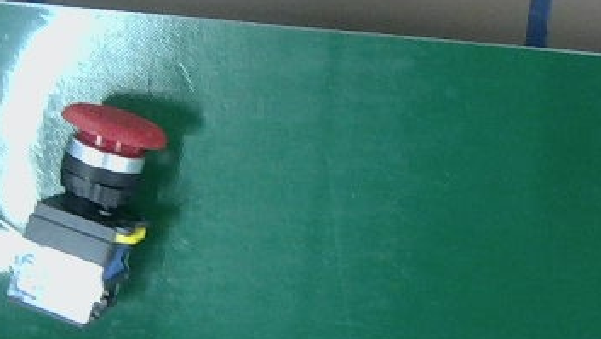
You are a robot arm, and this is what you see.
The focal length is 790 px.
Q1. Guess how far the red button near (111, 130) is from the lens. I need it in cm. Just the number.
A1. 29.9

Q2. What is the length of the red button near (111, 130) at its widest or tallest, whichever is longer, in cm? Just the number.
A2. 4.0

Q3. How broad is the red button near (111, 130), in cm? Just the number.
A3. 1.8

